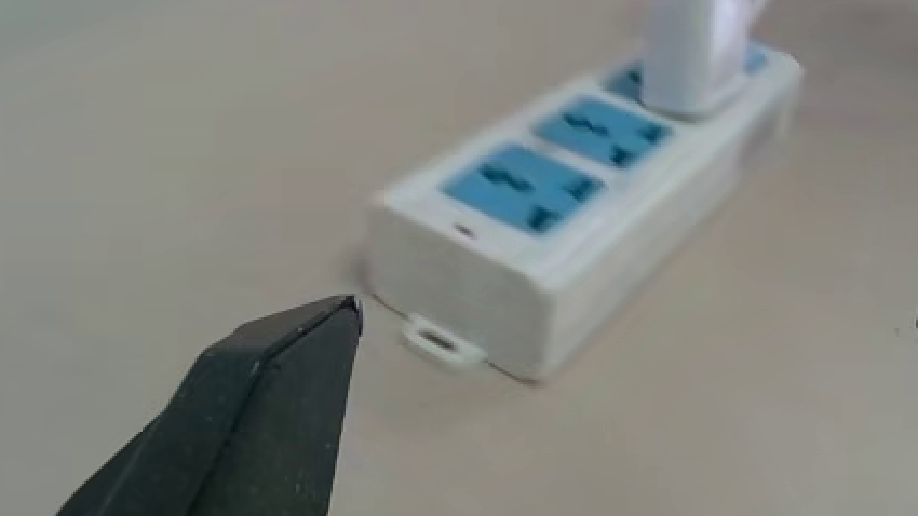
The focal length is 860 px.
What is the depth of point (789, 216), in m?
0.27
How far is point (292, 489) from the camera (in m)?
0.08
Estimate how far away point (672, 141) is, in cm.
25.1
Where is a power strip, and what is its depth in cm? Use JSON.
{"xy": [506, 249], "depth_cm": 20.0}
